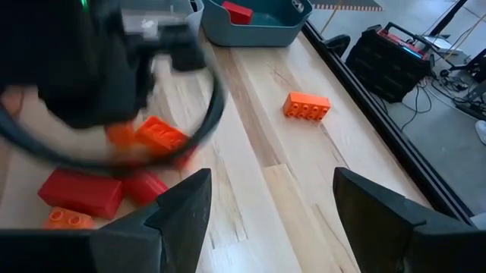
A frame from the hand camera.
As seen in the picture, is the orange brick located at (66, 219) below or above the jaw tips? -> The orange brick located at (66, 219) appears below the jaw tips in the picture.
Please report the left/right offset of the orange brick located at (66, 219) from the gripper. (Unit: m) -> About 0.169 meters to the left, I think.
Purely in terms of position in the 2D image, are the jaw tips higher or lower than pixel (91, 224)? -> The jaw tips are higher in the 2D image.
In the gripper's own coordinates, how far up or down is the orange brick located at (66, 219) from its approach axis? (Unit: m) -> It's 0.087 meters down.
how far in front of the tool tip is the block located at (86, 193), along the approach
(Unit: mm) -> Around 94 millimeters forward.
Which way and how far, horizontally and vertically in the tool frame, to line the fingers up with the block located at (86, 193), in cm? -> Move 15.6 centimeters to the left and 7.0 centimeters down.
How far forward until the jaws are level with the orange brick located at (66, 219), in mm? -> 79 millimeters along the approach axis.
